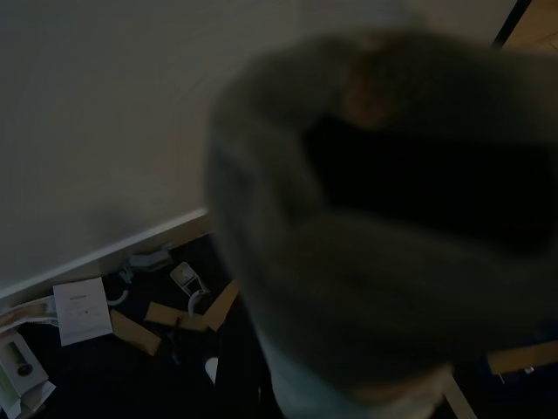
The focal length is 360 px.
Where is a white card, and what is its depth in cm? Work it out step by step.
Position in the image: (82, 309)
Edge pixels: (77, 281), (87, 339)
Span in the image = sqrt((87 - 77)**2 + (339 - 281)**2) = 59 px
Actual span ~ 11.5 cm
Depth = focal length * actual span / span in the image = 360 * 11.5 / 59 = 70.2 cm
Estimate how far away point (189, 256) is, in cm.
75.7
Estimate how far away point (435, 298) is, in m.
0.060
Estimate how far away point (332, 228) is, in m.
0.076
